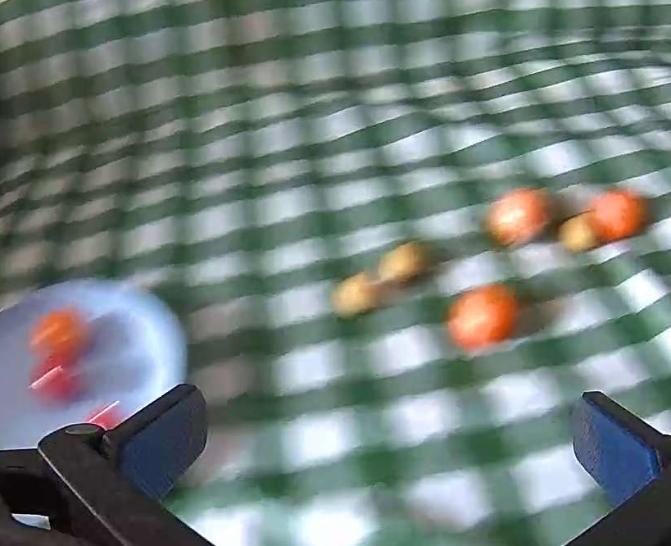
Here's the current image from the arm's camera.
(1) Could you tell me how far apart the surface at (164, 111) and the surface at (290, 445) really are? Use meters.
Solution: 0.449 m
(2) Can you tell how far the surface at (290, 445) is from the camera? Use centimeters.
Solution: 34.6 cm
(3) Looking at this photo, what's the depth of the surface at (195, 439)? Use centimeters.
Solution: 12.6 cm
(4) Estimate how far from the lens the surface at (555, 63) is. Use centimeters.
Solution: 63.8 cm
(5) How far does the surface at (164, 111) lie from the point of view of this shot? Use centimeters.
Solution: 65.5 cm
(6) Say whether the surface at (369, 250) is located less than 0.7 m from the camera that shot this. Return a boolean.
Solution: true
